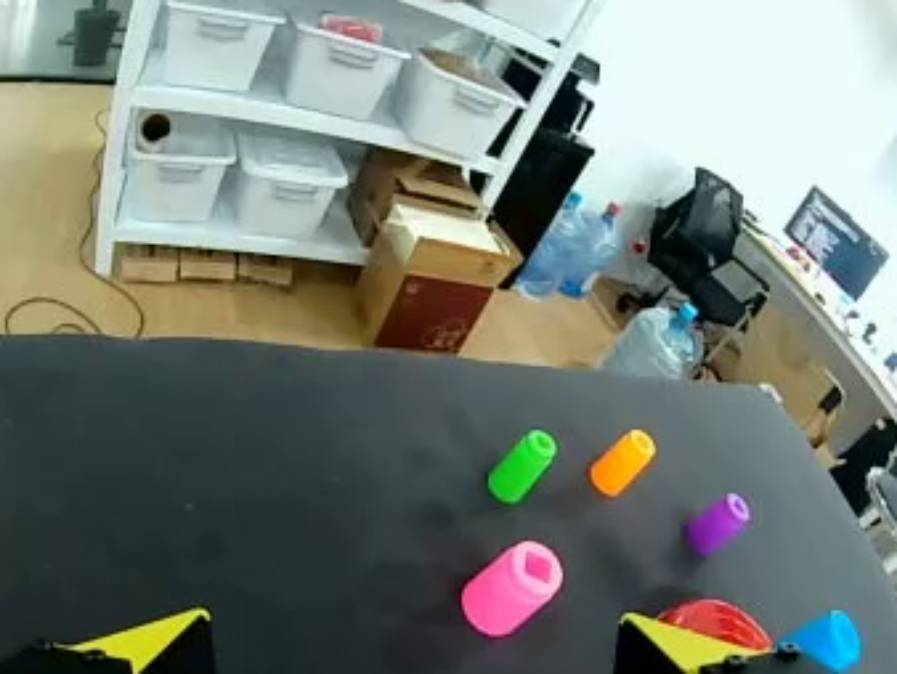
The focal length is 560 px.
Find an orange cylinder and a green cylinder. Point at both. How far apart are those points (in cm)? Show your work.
Orange cylinder: at (622, 463), depth ≈ 43.7 cm
Green cylinder: at (526, 460), depth ≈ 37.9 cm
Offset in the image plane ≈ 8.8 cm
Depth offset = 43.7 − 37.9 = 5.8 cm
Total distance = √(offset in the image plane² + depth offset²) = √(8.8² + 5.8²) = 10.5 cm
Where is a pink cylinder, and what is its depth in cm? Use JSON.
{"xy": [521, 579], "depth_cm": 29.5}
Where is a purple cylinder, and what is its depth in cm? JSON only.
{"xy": [723, 521], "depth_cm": 44.3}
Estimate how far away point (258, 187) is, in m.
1.444
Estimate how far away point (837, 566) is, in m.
0.550
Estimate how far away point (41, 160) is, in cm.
157.8
